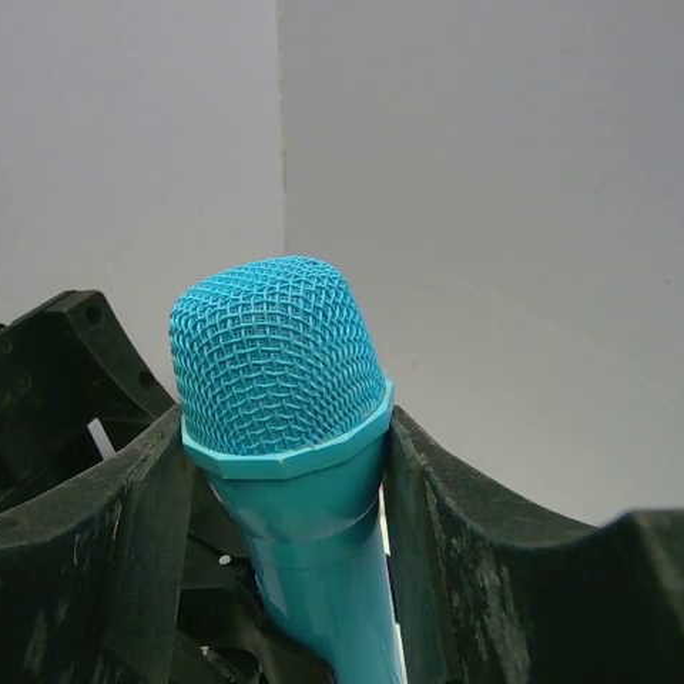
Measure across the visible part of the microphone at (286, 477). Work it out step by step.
Physical size ≈ 3.6 cm
Edge pixels: (212, 487), (382, 465)
Apparent size = sqrt((382 - 212)^2 + (487 - 465)^2) = 171 px
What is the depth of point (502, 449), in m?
0.50
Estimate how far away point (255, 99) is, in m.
0.56
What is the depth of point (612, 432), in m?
0.41
